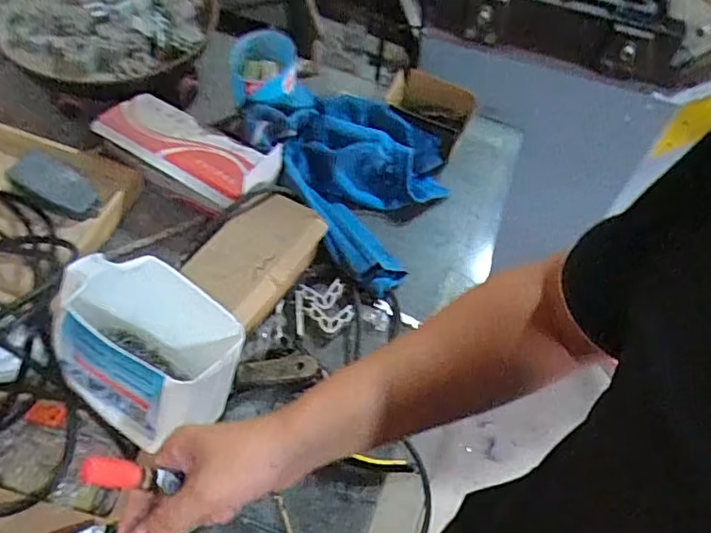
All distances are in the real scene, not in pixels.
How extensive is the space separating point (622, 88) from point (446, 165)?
32.0cm

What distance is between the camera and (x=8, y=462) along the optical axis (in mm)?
625

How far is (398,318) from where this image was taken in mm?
802

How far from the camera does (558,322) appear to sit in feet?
1.447

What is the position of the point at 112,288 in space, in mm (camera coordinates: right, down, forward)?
(-276, 25, 655)

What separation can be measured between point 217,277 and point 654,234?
524 millimetres

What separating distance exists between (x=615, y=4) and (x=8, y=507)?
1.083 m

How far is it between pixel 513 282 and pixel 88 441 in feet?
1.634

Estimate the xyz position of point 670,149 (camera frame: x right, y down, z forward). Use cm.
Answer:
(58.3, -21.7, 106.3)

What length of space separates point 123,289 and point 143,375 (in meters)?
0.132

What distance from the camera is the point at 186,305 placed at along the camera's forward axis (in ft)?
2.135

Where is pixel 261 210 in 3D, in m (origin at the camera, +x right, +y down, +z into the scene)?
(-0.125, -0.075, 0.766)

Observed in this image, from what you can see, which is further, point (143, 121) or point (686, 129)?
point (686, 129)

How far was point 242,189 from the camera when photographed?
774 mm

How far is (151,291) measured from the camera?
2.137 ft

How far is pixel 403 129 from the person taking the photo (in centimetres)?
88.3

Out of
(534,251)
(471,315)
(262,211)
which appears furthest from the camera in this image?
(534,251)

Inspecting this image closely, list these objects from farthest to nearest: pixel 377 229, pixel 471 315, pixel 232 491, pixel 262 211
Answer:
pixel 377 229 > pixel 262 211 > pixel 471 315 > pixel 232 491

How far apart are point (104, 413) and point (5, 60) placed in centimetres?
58.7

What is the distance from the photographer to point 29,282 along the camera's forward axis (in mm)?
745

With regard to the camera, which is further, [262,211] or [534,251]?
[534,251]

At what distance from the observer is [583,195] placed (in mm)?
1104

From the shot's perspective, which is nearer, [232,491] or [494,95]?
[232,491]
